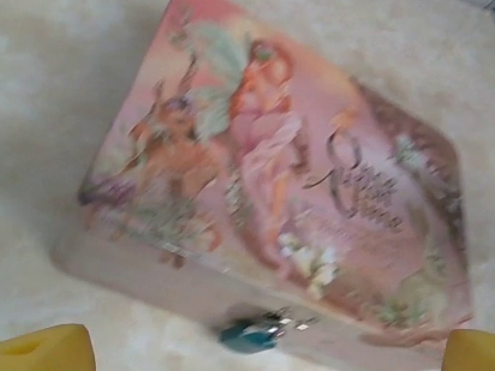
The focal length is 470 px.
<question>What is the distance that the fingertips are from the pink illustrated tin at (285, 189)?</question>
<answer>0.170 meters</answer>
<question>How far do the arm's fingertips sit from the padlock at (250, 335)?</question>
<answer>0.177 meters</answer>
